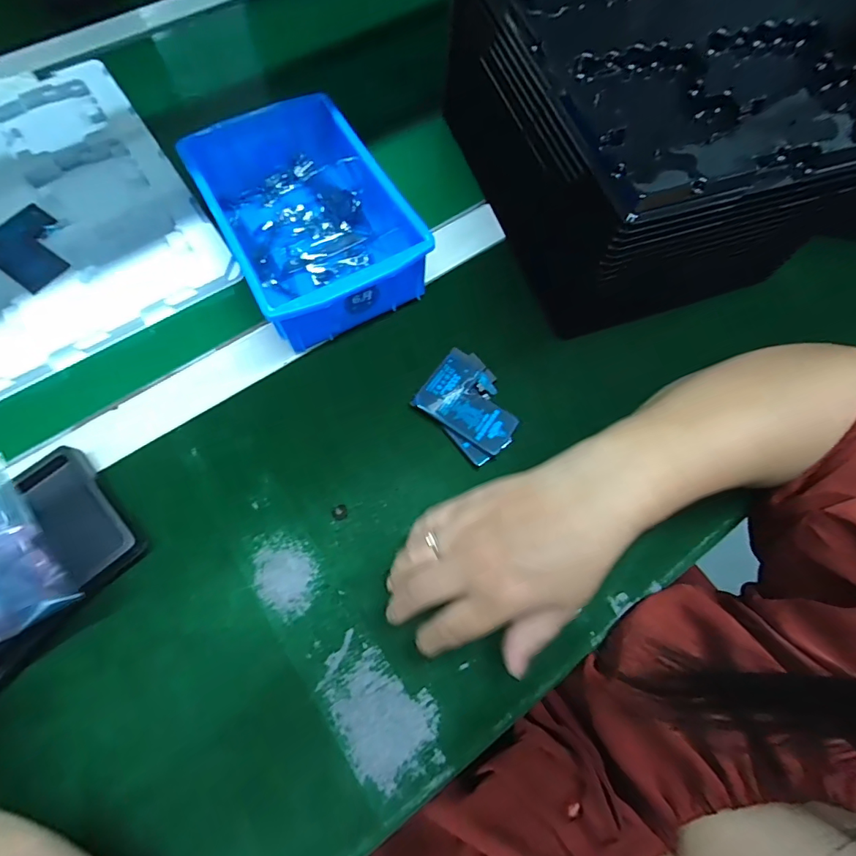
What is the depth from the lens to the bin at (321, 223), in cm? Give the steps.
Edges: (255, 110), (367, 322)
Actual size across the line of sight ≈ 19.5 cm
Size in the image = √((367 − 255)² + (322 − 110)²) = 240 px
Focal length ≈ 460 px
Distance = focal length × actual size / size in the image = 460 × 19.5 / 240 = 37.4 cm
